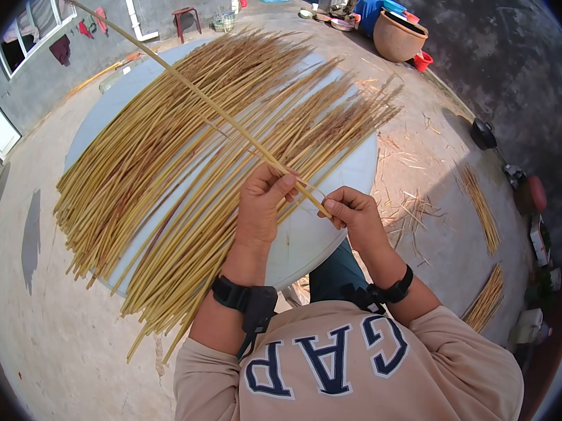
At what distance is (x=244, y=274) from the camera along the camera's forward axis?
0.271m

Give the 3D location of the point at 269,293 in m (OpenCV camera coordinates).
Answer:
(-0.014, 0.102, 0.252)

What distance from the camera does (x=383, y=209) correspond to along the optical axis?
1.180 metres

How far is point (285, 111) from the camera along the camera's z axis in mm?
460

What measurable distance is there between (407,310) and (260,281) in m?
0.247

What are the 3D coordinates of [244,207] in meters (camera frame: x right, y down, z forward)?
(-0.048, -0.004, 0.277)

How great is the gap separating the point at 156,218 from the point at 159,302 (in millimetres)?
153

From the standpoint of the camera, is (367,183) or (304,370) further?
(367,183)

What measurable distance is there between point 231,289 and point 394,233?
113.9 centimetres

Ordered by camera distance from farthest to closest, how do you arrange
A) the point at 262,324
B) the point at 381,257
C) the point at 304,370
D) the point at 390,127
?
1. the point at 390,127
2. the point at 381,257
3. the point at 262,324
4. the point at 304,370

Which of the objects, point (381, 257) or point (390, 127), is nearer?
point (381, 257)

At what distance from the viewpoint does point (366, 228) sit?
0.285 meters

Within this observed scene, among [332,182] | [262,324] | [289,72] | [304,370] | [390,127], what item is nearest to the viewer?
[304,370]

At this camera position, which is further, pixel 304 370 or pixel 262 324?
pixel 262 324

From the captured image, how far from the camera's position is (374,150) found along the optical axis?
0.457 meters

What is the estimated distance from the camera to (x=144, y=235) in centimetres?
34.2

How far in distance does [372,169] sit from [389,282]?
0.812 ft

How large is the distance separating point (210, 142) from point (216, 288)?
0.290 meters

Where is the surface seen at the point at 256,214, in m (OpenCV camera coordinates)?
(-0.031, 0.006, 0.271)

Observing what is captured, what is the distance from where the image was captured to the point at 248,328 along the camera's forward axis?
0.253 meters

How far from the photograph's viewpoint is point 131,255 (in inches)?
12.85

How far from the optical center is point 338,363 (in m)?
0.207

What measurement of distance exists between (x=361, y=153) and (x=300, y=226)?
21.7cm
